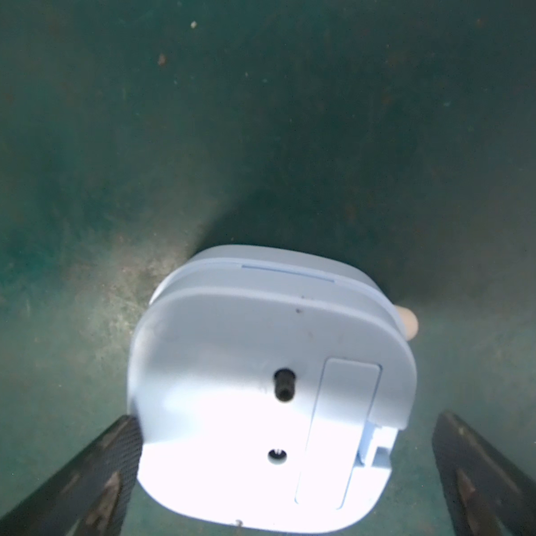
**Question:** Determine the left-right offset of the white alarm from the fingertips.
**Answer:** It's 0.3cm to the left.

**Question:** Which way, up or down in its own camera frame, should the end effector shift to point directly at the white alarm?
**Answer:** Should be up.

